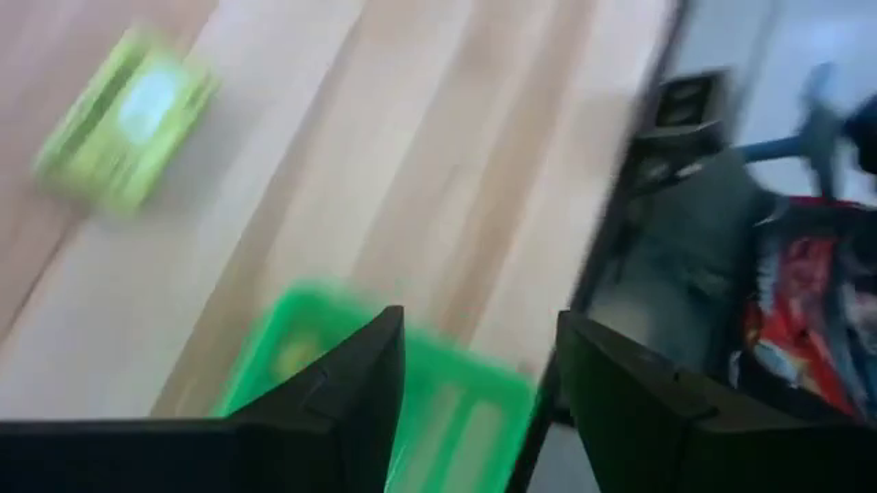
lateral correction for the small yellow-green printed box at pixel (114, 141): left
the small yellow-green printed box forward distance from tips along the tool axis: 7 centimeters
